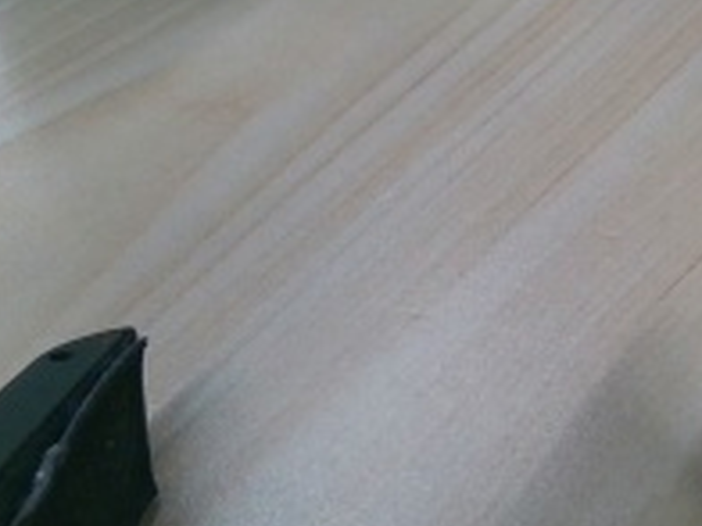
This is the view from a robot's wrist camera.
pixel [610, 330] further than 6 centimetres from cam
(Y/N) Y
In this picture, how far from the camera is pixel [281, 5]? about 15.6 centimetres
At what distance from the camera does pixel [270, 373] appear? about 11.3 centimetres
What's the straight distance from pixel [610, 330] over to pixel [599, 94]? about 4.9 centimetres
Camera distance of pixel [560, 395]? about 11.1 centimetres
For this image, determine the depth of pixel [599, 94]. about 14.3 centimetres
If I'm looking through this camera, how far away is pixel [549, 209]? about 12.9 centimetres
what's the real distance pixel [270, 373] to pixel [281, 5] about 7.9 centimetres
